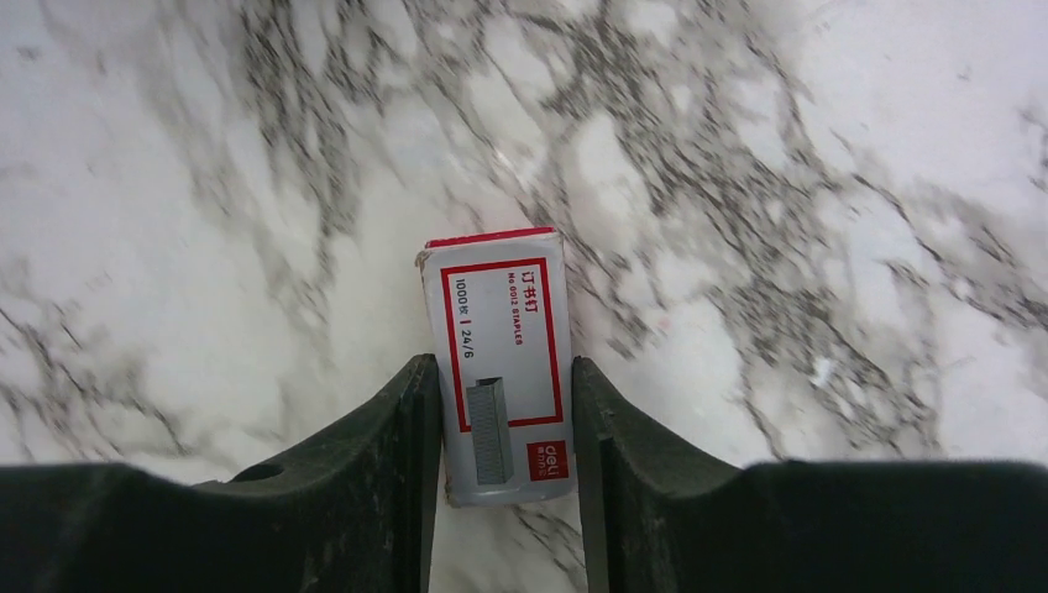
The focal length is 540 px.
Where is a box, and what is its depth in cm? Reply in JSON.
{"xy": [492, 274], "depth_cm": 13.6}
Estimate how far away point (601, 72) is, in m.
0.149
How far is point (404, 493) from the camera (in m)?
0.093
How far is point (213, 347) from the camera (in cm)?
15.3
